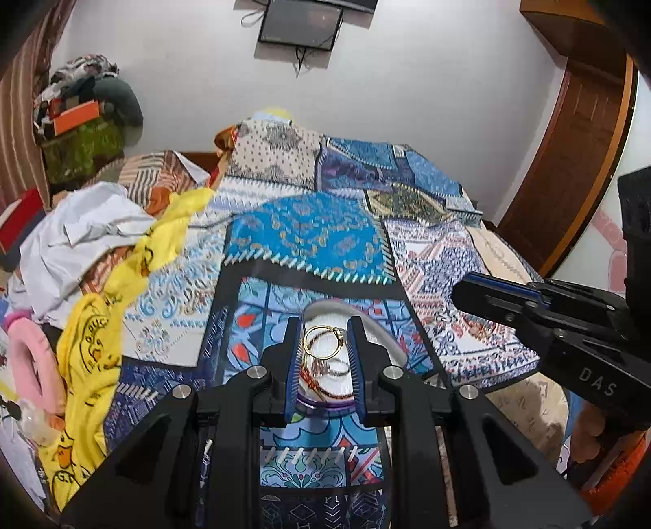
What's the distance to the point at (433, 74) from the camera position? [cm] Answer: 112.2 centimeters.
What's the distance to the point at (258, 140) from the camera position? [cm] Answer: 55.9 centimeters.
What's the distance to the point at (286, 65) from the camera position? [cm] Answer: 104.2 centimeters.
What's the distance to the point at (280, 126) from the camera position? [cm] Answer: 59.1 centimeters.
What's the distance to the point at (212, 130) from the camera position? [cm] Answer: 123.4 centimeters.
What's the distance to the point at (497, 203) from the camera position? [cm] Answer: 191.0 centimeters.
